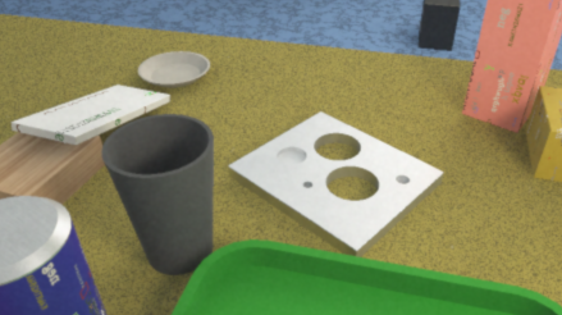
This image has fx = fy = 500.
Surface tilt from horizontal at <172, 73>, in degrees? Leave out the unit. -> 0
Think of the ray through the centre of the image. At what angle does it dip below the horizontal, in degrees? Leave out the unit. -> 37
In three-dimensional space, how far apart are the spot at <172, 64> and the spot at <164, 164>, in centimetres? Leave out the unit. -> 29
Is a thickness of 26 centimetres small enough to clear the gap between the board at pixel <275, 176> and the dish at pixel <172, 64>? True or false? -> False.
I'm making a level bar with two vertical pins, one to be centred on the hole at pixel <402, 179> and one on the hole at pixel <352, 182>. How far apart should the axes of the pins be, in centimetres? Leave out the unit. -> 4
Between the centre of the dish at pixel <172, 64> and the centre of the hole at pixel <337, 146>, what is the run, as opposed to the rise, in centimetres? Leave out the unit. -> 25
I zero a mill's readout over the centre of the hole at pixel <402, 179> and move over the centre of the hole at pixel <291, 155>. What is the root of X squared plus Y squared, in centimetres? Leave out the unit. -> 10
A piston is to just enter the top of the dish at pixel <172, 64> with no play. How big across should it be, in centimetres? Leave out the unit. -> 8
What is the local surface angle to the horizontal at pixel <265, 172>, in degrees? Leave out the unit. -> 0
